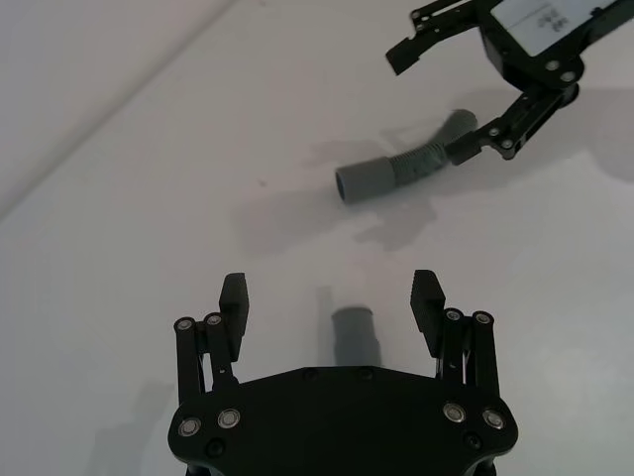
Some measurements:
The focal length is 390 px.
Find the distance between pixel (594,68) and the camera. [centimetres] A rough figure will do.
~41 cm.
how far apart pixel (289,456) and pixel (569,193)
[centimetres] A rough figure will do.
~38 cm.
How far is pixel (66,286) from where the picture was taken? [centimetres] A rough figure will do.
~26 cm.
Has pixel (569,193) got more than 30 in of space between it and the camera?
No.
